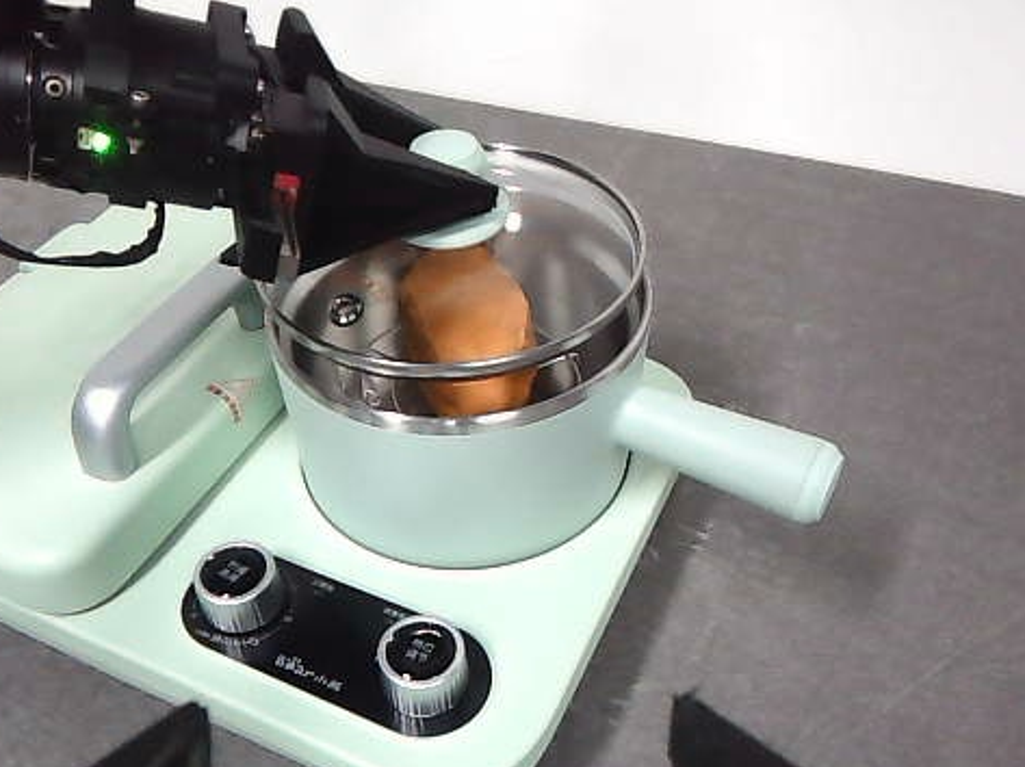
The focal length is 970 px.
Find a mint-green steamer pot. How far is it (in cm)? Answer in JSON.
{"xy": [425, 488], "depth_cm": 37.2}
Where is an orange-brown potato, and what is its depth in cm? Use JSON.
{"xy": [464, 306], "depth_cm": 38.3}
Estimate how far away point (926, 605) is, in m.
0.448
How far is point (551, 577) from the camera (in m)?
0.404
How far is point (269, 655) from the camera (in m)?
0.384
